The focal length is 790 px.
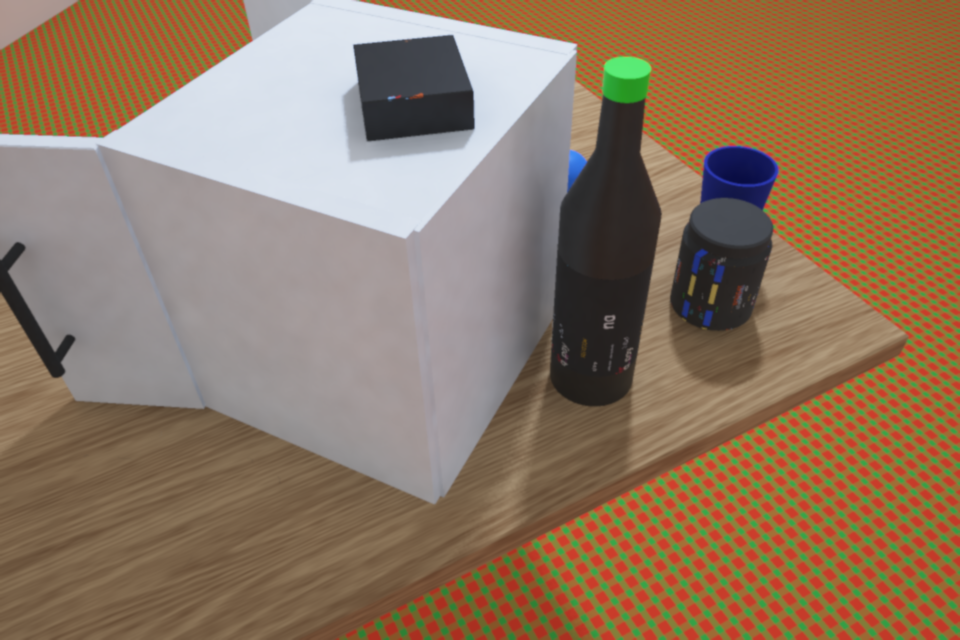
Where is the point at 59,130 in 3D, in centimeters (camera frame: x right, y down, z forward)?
(-140.6, -63.4, 263.4)

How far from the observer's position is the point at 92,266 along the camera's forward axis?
58.9cm

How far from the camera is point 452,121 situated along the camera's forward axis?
51.2 centimetres

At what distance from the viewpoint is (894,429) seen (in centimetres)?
168.7

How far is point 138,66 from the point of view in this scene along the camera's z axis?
9.683 ft

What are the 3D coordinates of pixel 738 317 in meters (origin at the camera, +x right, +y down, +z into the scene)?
(0.244, -0.002, 0.744)

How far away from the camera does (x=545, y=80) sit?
566 millimetres

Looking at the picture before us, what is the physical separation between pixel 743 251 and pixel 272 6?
0.483 metres

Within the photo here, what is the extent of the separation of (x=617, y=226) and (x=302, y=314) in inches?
9.03

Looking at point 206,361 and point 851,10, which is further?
point 851,10

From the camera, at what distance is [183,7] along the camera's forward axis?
10.911ft

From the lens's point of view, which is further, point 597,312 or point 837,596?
point 837,596

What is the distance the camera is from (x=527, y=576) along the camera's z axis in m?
1.464

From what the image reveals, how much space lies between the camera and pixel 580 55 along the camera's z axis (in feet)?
9.656

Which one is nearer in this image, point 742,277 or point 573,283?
point 573,283

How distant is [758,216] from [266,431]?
0.478m

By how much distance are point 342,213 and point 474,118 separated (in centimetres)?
11.8
